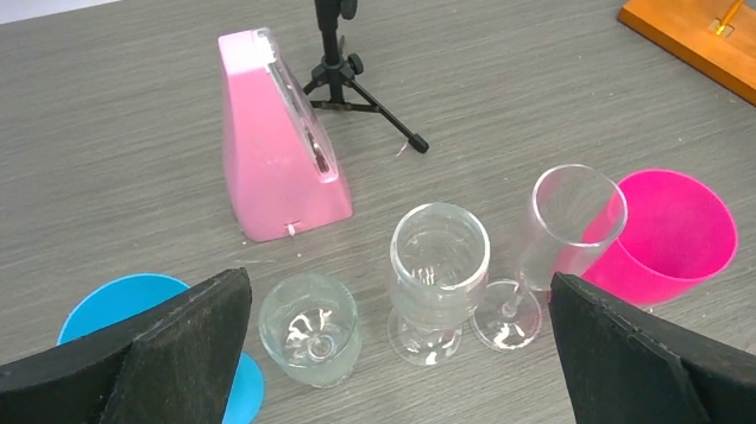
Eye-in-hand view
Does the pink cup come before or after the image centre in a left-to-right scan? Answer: After.
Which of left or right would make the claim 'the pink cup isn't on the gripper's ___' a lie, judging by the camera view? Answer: Right.
